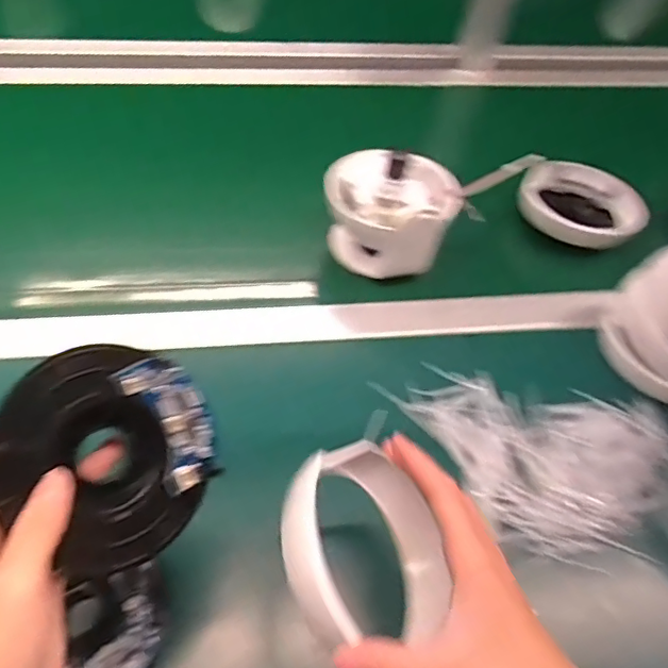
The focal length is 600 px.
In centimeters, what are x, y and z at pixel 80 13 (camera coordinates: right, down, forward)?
(-56.1, -71.1, 122.1)

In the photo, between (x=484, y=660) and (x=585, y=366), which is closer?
(x=484, y=660)

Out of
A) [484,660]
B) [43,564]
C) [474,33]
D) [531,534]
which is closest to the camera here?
[43,564]

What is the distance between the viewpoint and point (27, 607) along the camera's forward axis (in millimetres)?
227

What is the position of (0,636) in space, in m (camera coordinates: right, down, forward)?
(-0.124, 0.112, 0.220)

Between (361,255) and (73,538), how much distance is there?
15.24 inches

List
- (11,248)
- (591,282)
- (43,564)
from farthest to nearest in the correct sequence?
(11,248) > (591,282) > (43,564)

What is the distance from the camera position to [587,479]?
48.0 centimetres

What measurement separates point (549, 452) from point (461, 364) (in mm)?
95

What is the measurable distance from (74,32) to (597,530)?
1.381 meters

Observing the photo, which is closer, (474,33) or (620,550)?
(620,550)

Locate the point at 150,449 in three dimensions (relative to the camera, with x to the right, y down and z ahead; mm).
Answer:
(-88, 54, 282)

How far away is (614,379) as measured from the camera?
550mm

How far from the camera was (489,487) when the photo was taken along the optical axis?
1.519 feet

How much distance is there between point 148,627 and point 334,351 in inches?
9.46

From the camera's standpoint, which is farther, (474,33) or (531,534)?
(474,33)

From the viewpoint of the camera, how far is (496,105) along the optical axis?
974 millimetres

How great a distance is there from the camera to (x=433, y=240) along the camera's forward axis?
543 millimetres

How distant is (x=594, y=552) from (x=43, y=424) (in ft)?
1.237

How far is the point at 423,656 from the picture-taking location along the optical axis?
0.284 m

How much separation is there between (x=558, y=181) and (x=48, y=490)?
62.5 centimetres

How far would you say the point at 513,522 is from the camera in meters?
0.451

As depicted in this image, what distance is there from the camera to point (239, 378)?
1.699 feet
